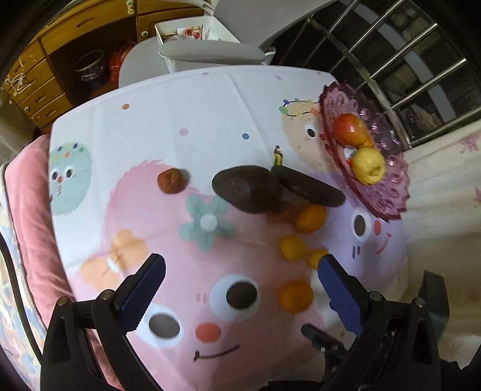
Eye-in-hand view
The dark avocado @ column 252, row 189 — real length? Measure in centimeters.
approx. 8.1 centimeters
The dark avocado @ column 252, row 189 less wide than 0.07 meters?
yes
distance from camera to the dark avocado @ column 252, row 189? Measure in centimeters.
approx. 19.7 centimeters
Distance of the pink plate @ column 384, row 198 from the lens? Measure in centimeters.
approx. 27.7 centimeters
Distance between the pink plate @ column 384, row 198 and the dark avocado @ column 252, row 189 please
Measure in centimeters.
approx. 27.9 centimeters
